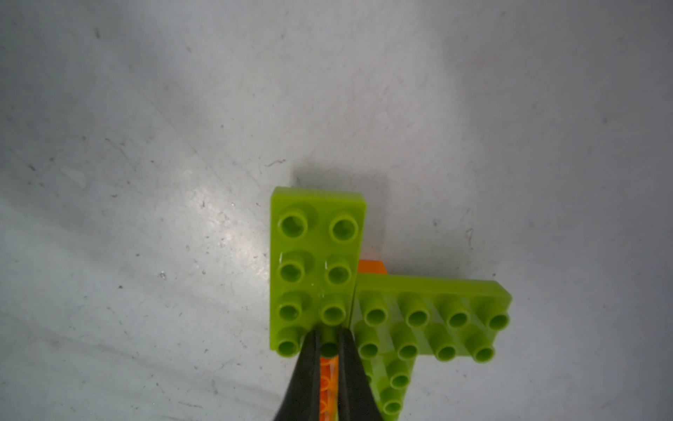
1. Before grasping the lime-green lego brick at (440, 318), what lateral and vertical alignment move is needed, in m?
right 0.044 / up 0.009
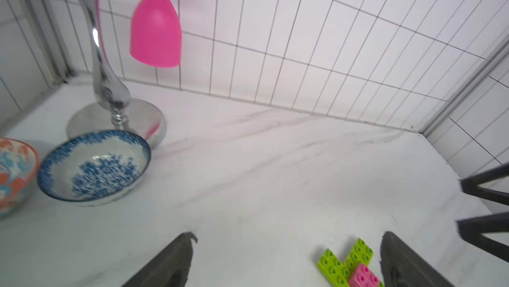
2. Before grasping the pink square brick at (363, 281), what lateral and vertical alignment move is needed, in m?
right 0.126 / down 0.227
